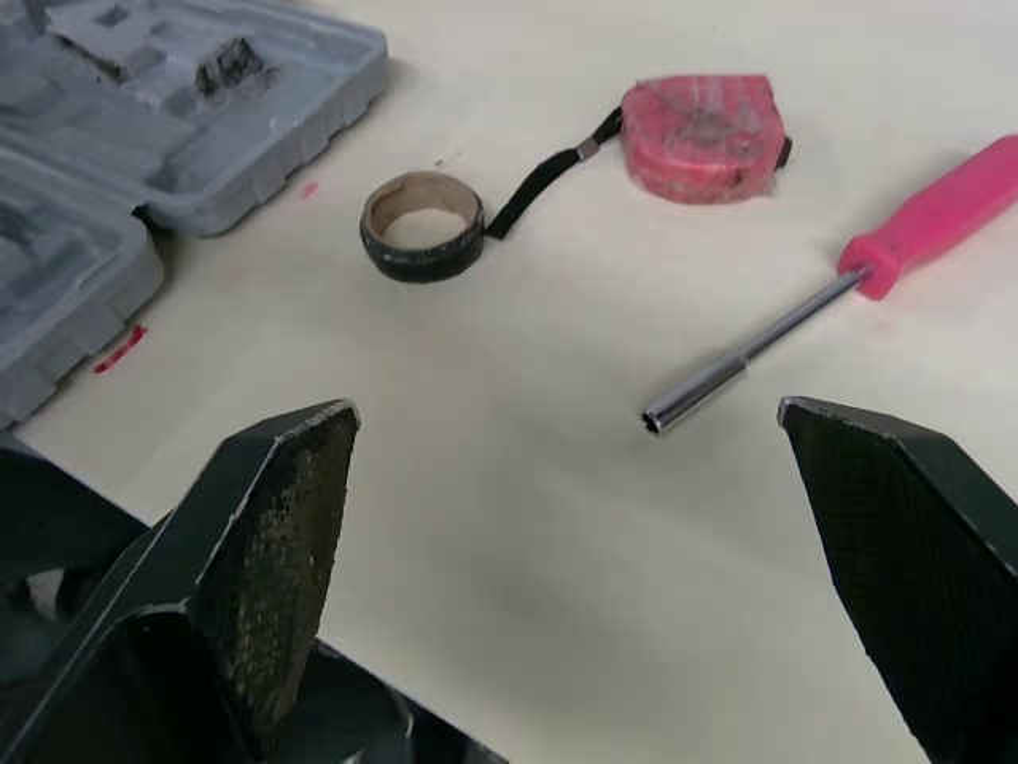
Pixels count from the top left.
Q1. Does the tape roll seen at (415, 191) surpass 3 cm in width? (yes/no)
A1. Yes.

